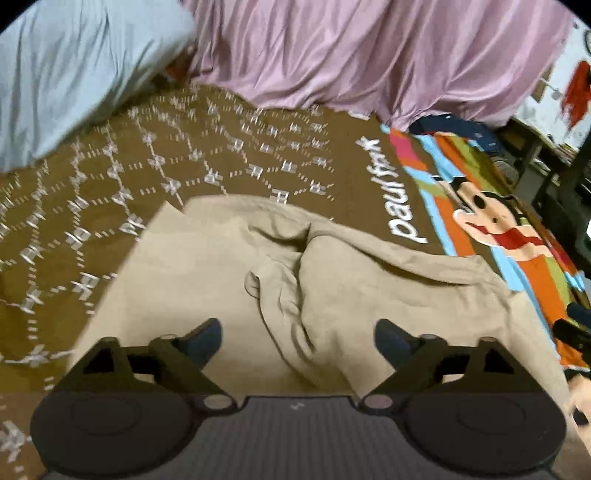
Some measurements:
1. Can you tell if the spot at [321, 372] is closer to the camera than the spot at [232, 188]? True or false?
True.
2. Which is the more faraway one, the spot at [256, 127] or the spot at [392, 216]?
The spot at [256, 127].
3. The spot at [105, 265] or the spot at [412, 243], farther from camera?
The spot at [412, 243].
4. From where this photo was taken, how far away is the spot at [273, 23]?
70.6 centimetres.
